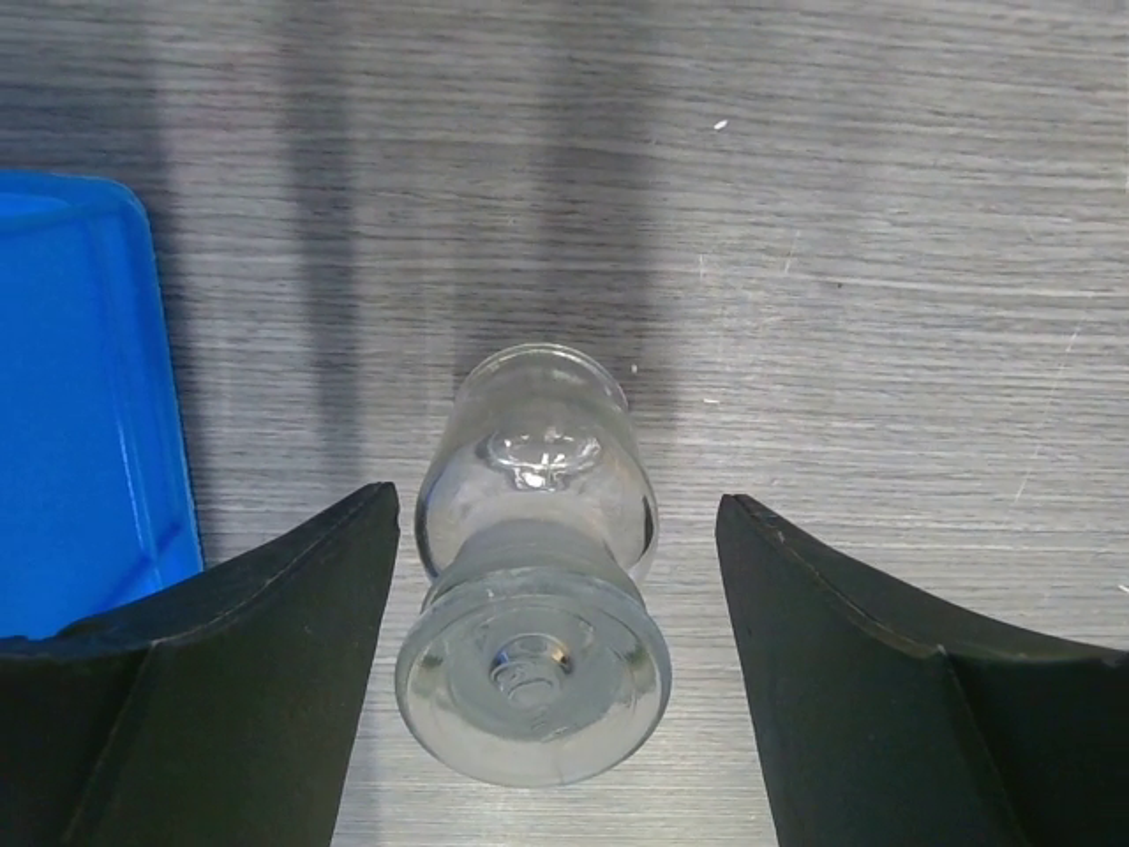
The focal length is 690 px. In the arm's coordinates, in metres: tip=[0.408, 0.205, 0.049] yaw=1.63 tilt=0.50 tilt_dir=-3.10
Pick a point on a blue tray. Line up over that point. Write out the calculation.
Blue tray: pixel (96, 494)
Where the gripper would land: (554, 505)
Error right in the image ≈ -0.090 m
Error up in the image ≈ 0.009 m
Image right, in the arm's axes = (cos(yaw), sin(yaw)) = (cos(1.63), sin(1.63)) = (-0.059, 0.998)
Image up, in the arm's axes = (-sin(yaw), cos(yaw)) = (-0.998, -0.059)
Move = error right · image right + error up · image up = -0.090 · (-0.059, 0.998) + 0.009 · (-0.998, -0.059) = (-0.004, -0.090) m
New position = tip + move = (0.408, 0.205) + (-0.004, -0.090) = (0.404, 0.115) m
Distance to move = √((-0.004)² + (-0.090)²) = 0.090 m
Lined up before moving (within 0.02 m)? 0.090 ≥ 0.02, so no
